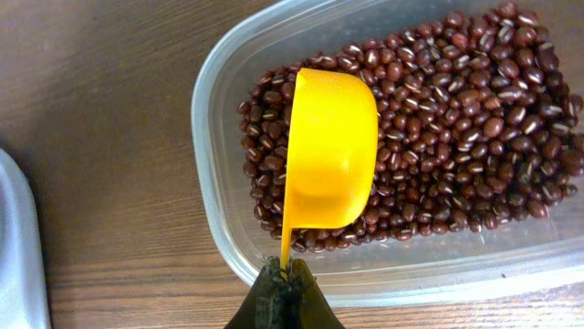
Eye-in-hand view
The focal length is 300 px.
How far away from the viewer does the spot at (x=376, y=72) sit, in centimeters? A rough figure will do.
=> 13 cm
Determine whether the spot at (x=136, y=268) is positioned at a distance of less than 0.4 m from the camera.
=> yes
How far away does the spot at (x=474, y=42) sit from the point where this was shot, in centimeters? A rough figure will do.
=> 13 cm
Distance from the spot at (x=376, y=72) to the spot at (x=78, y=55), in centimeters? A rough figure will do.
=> 25 cm
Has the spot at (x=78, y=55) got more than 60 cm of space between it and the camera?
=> no
